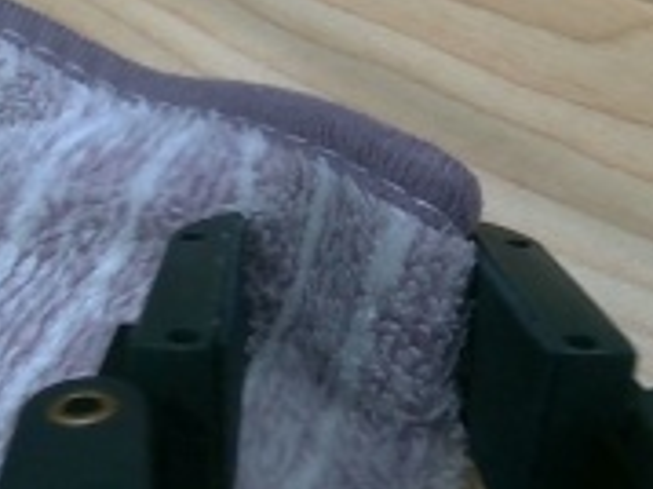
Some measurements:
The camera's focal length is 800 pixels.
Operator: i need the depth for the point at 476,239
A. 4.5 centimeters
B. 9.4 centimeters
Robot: B
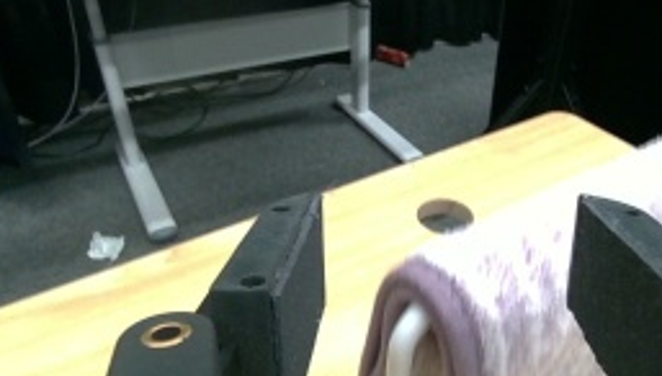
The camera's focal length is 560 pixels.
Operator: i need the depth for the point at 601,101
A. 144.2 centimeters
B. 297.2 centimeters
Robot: A
